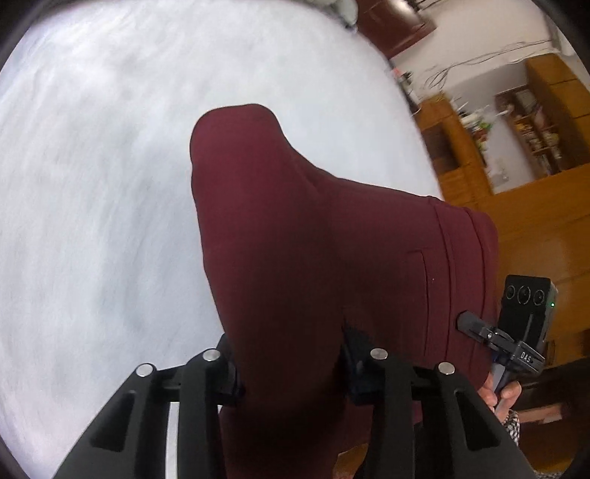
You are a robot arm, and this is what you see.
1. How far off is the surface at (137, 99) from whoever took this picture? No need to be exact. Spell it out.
Eighteen centimetres
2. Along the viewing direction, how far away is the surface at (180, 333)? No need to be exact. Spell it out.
Sixteen centimetres
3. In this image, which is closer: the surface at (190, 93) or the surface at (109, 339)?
The surface at (109, 339)
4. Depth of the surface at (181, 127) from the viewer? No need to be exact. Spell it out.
Twenty-one centimetres
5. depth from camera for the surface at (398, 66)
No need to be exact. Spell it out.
One hundred thirty-nine centimetres
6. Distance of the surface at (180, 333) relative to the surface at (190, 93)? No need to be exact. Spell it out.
Twenty-eight centimetres
